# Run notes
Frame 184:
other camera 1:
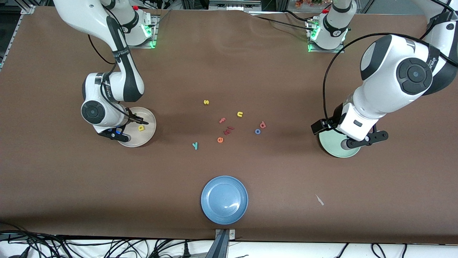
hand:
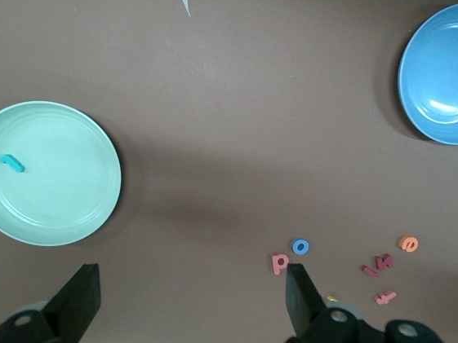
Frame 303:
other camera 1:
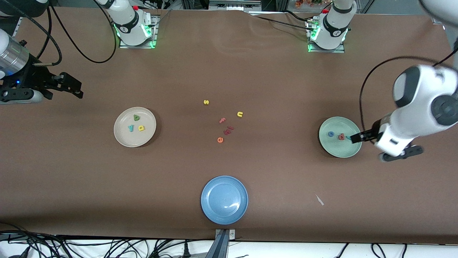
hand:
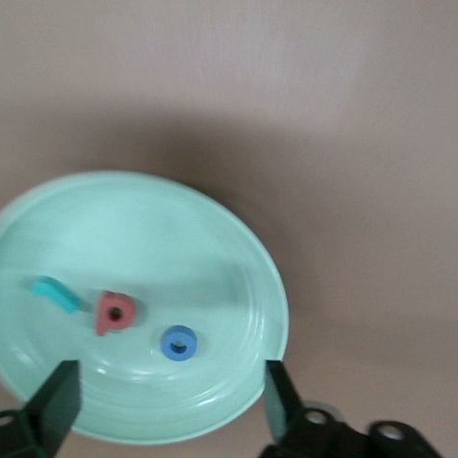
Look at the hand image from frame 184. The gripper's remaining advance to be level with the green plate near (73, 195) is 277 mm.
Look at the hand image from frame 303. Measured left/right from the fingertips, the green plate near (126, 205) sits 31 mm left.
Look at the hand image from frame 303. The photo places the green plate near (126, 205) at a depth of 220 mm.
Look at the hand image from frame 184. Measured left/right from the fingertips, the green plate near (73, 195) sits 188 mm left.
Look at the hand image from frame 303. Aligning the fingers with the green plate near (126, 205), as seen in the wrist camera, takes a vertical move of 73 mm up.
